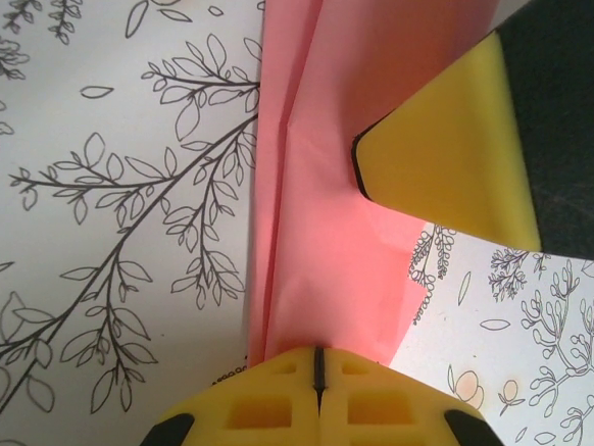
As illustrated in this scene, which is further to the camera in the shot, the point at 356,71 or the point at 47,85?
the point at 356,71

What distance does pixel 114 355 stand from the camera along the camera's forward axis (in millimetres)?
79

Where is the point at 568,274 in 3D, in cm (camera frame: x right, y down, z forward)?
(10.1, 1.9, 14.3)

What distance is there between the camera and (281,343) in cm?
9.3

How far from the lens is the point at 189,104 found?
8.7 centimetres

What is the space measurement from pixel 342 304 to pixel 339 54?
0.209ft

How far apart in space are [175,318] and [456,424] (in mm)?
56

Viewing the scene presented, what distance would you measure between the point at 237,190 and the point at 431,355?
0.07 metres

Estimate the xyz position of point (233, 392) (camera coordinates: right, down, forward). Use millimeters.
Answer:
(-11, 30, 71)

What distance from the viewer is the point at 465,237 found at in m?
0.12

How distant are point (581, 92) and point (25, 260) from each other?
95 mm

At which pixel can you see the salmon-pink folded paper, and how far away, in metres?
(328, 182), 0.098 metres

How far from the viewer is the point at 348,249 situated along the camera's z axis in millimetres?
101

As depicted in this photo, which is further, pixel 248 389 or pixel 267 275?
pixel 267 275

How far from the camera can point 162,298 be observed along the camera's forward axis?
8.3 centimetres

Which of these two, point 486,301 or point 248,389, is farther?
point 486,301

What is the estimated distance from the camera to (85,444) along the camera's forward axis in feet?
0.25

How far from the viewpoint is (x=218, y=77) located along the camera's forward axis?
90 mm
